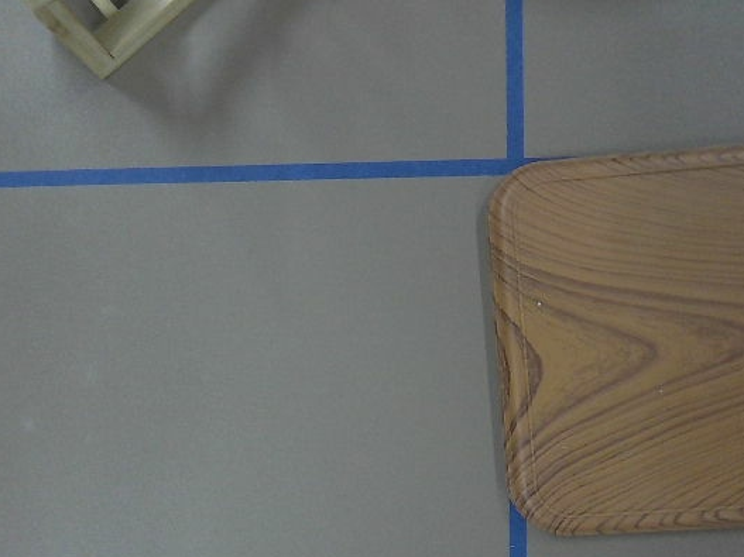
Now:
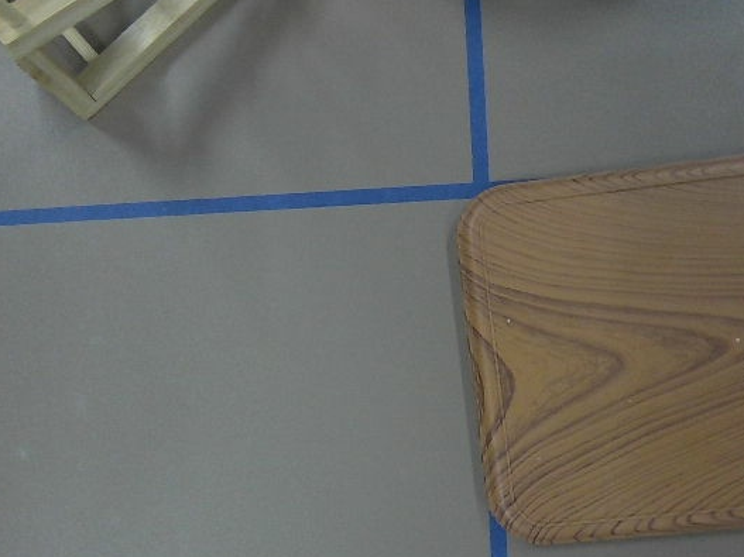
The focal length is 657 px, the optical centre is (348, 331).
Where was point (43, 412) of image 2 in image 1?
[51, 382]
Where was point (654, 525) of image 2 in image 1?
[680, 519]
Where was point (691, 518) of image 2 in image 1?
[718, 513]
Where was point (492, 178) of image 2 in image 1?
[526, 154]
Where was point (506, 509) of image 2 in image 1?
[528, 498]
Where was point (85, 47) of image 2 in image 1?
[104, 0]
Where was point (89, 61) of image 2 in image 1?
[108, 16]
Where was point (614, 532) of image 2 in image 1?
[639, 525]
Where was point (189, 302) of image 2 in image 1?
[206, 273]
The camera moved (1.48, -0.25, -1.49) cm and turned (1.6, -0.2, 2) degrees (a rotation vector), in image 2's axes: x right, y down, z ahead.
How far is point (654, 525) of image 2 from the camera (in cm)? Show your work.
Same point in image 1: (680, 519)
Lens distortion: small
With the camera's turn undone = (680, 519) rotated by (-1.6, 0.2, -2) degrees = (692, 527)
Parallax in x = 692 - 654 = 38 px
Pixels from centre = 692 - 348 = 344 px
Depth = (focal length × move right - pixels from centre × move ahead) / parallax = (657 × 1.48 - 344 × (-1.49)) / 38 = (972.36 - (-512.56)) / 38 = 1484.92 / 38 = 39.1 cm
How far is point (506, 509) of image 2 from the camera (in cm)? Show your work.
Same point in image 1: (528, 498)
Lens distortion: small
With the camera's turn undone = (528, 498) rotated by (-1.6, 0.2, -2) degrees = (538, 511)
Parallax in x = 538 - 506 = 32 px
Pixels from centre = 538 - 348 = 190 px
Depth = (focal length × move right - pixels from centre × move ahead) / parallax = (657 × 1.48 - 190 × (-1.49)) / 32 = (972.36 - (-283.1)) / 32 = 1255.46 / 32 = 39.2 cm
